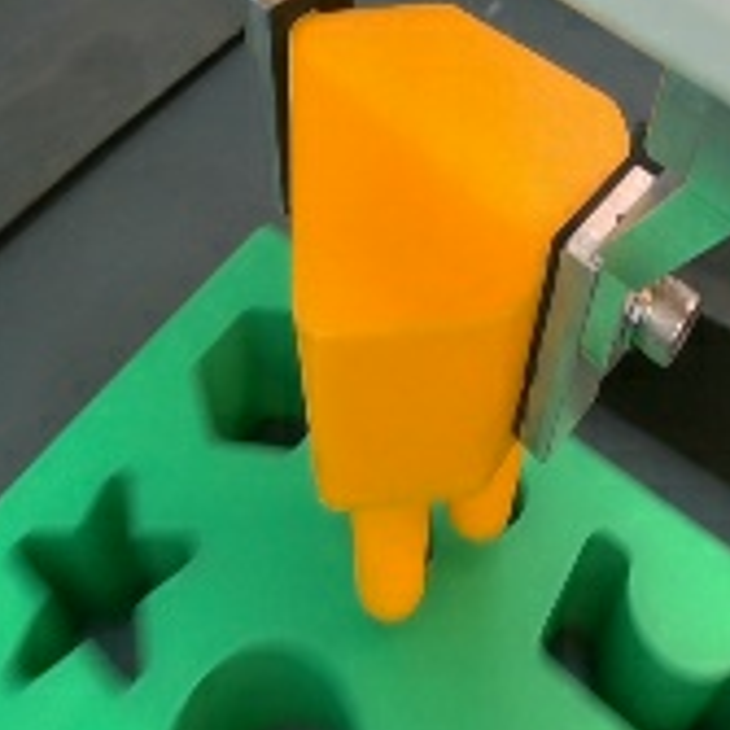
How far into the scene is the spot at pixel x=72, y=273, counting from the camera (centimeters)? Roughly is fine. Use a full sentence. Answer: In this image, the depth of the spot at pixel x=72, y=273 is roughly 35 centimetres.
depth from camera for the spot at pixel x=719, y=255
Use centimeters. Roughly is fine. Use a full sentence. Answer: The spot at pixel x=719, y=255 is at a depth of 32 centimetres.
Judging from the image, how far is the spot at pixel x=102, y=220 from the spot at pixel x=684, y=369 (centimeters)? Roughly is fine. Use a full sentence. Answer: The spot at pixel x=684, y=369 lies at a distance from the spot at pixel x=102, y=220 of about 29 centimetres.
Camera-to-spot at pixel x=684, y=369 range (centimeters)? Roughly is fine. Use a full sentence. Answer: The camera is separated from the spot at pixel x=684, y=369 by 26 centimetres.
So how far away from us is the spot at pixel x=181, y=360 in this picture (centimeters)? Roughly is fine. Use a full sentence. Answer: From the lens, the spot at pixel x=181, y=360 is about 25 centimetres away.
